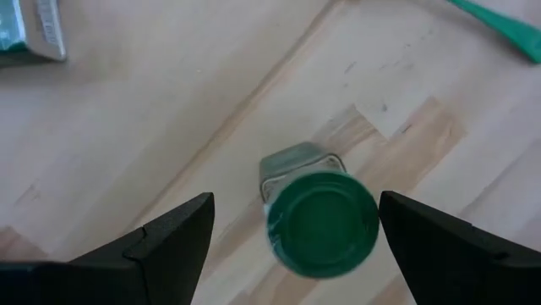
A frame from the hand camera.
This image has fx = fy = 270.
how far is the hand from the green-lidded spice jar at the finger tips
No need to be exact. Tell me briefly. 0.01 m away.
